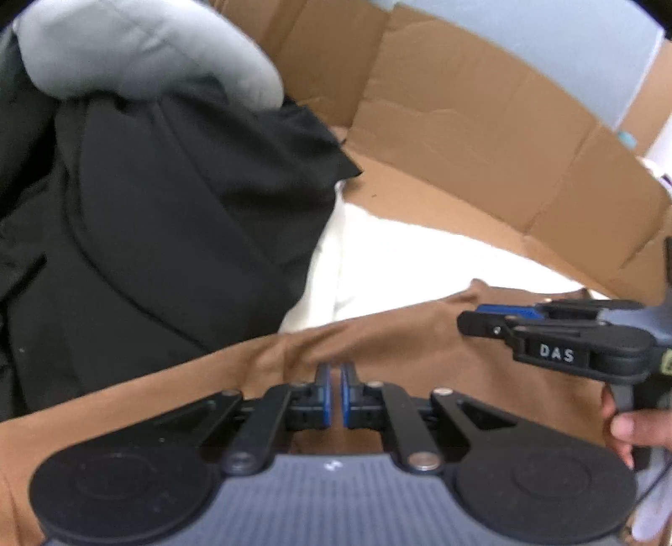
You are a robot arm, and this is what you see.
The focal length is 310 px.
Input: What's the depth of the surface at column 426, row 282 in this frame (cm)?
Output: Around 22.4 cm.
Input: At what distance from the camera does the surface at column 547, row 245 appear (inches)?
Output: Around 15.3 in.
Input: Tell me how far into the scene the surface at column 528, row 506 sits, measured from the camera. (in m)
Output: Around 0.039 m.
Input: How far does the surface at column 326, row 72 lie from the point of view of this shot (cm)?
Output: Around 31.5 cm.
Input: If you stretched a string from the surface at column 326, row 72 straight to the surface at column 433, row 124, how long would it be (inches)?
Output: Around 6.0 in.
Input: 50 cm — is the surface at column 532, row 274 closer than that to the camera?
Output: Yep.
